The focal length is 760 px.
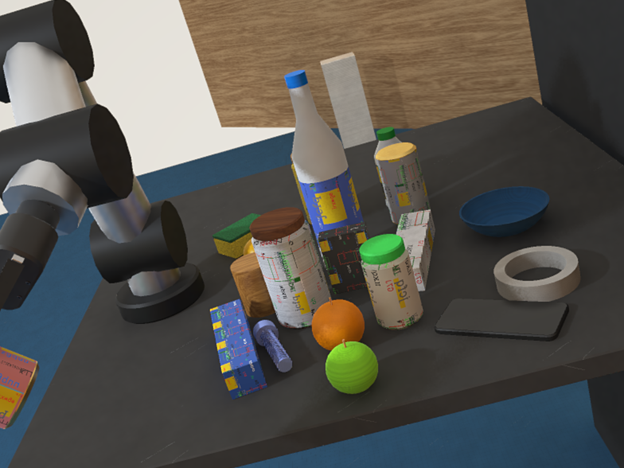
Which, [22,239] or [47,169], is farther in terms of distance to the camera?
[47,169]

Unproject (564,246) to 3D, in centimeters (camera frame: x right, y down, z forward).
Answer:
(34.3, 1.7, 102.7)

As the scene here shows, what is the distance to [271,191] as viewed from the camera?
1572mm

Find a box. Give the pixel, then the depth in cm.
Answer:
(237,350), 93.6 cm

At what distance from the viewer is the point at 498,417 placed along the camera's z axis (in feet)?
7.132

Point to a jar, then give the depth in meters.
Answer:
[391,282], 0.918 meters

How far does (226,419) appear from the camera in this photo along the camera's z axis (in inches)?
34.64

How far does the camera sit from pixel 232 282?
121.7cm

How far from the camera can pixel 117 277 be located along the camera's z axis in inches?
45.85

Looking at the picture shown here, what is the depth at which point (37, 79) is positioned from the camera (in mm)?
877

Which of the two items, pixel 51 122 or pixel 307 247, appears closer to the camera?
pixel 51 122

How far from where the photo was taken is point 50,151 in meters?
0.791

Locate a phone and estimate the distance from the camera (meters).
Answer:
[503, 319], 0.894 meters

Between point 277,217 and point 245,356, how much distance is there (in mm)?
191

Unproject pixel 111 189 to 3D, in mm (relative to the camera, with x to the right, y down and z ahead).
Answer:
(-215, -48, 808)

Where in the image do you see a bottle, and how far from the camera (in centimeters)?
[320,163], 106.9 centimeters

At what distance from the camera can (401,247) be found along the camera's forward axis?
3.008 ft

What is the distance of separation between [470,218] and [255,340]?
37.6 cm

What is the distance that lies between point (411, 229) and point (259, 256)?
0.840 feet

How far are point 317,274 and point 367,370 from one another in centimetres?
20.5

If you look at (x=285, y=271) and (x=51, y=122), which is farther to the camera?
(x=285, y=271)
